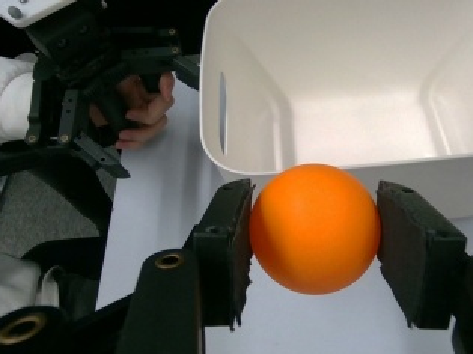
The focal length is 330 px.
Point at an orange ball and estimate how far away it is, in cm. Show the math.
Position in the image: (314, 228)
Edges: (268, 183), (360, 274)
Span in the image = sqrt((360 - 268)**2 + (274 - 183)**2) = 129 px
Physical span ~ 3.6 cm
Distance from the camera = focal length * physical span / span in the image = 330 * 3.6 / 129 = 9.2 cm
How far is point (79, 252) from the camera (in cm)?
54.3
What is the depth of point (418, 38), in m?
0.34
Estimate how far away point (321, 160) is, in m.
0.37
